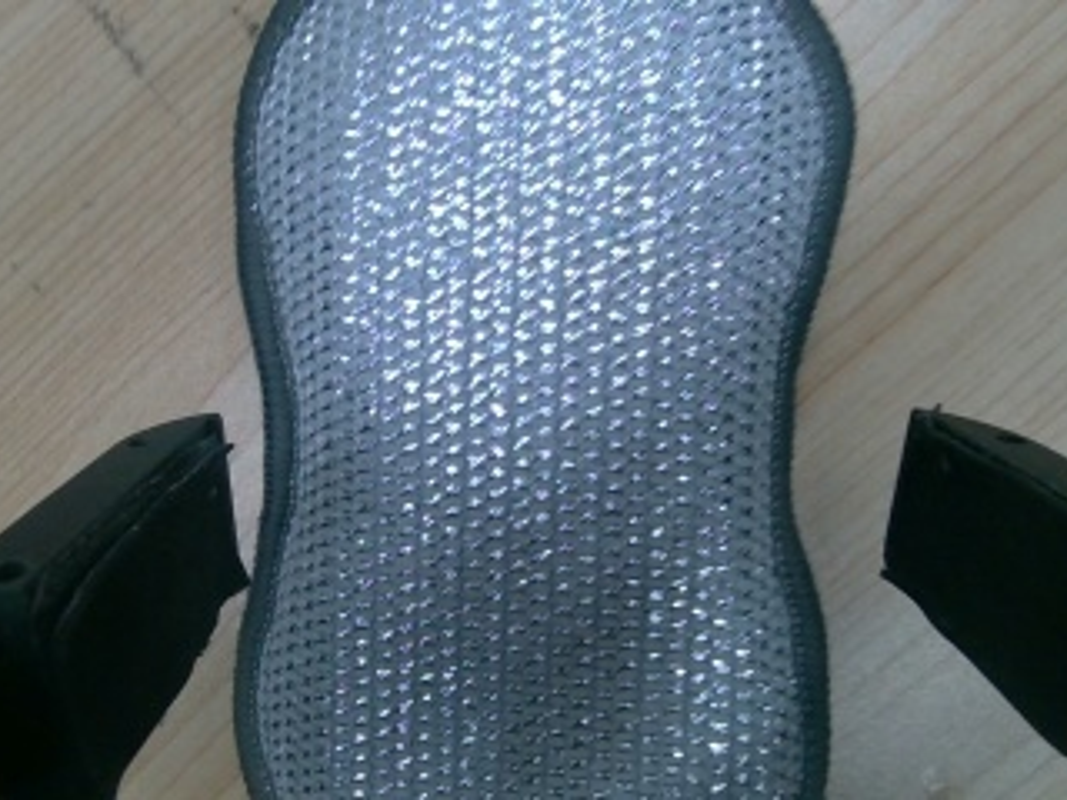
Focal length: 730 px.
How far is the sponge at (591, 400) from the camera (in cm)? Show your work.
True size ≈ 7.7 cm
Edges: (265, 400), (791, 400)
Size in pixels = 791 - 265 = 526 px
Distance = focal length × true size / size in pixels = 730 × 7.7 / 526 = 10.7 cm
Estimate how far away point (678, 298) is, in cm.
10.3
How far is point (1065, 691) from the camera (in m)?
0.07
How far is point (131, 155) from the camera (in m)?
0.14
